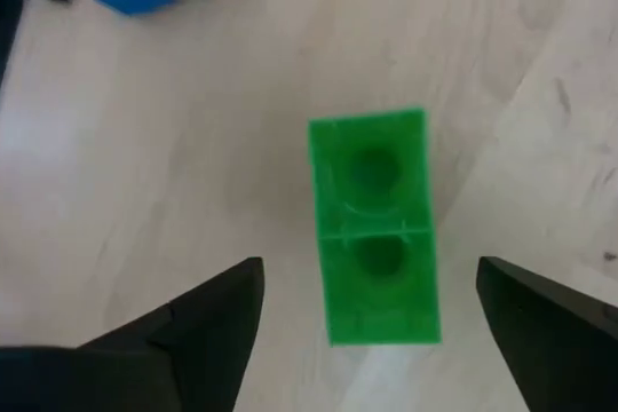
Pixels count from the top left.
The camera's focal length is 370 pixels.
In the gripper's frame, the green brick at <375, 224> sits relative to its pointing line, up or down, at 0.5 in up.
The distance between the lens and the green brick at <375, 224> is 4.2 in.
